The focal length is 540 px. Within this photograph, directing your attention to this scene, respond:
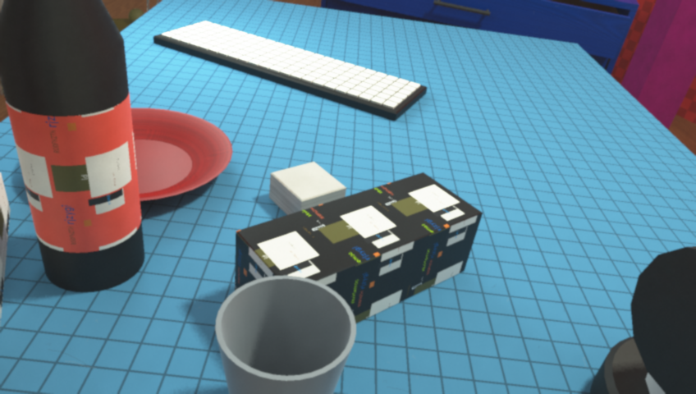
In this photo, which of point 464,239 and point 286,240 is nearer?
point 286,240

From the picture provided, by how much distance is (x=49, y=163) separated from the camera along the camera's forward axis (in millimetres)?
358

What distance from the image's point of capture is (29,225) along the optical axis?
0.479 m

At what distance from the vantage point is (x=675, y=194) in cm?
68.4

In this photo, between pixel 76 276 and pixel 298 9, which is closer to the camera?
pixel 76 276

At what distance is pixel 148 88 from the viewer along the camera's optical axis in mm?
748

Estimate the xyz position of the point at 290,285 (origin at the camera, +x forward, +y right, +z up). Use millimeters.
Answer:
(340, -36, -55)

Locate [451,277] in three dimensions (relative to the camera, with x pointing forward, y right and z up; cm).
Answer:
(49.4, 9.4, -7.3)

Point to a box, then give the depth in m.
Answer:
(366, 243), 0.409 m

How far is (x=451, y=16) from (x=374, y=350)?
134.6cm

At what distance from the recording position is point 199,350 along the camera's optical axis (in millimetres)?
390

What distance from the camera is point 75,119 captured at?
0.345m

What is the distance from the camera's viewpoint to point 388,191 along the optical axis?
47.5cm

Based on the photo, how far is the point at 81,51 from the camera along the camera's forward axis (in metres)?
0.329

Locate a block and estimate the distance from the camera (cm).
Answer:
(304, 188), 52.8 cm

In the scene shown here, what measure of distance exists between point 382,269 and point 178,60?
588 mm

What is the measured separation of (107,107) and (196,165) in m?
0.231

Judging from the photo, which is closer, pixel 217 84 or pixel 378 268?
pixel 378 268

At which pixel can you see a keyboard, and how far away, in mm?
(296,68), 836 mm

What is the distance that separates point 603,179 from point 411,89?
0.298 m
